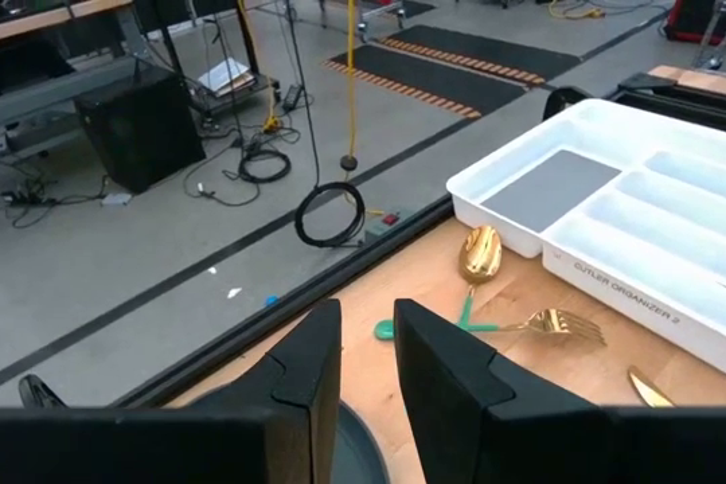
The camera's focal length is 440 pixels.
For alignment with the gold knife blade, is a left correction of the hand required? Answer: no
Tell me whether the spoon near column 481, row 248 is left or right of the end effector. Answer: right
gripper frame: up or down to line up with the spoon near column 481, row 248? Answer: down
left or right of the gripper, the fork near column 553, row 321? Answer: right
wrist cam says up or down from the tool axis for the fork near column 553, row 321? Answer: down
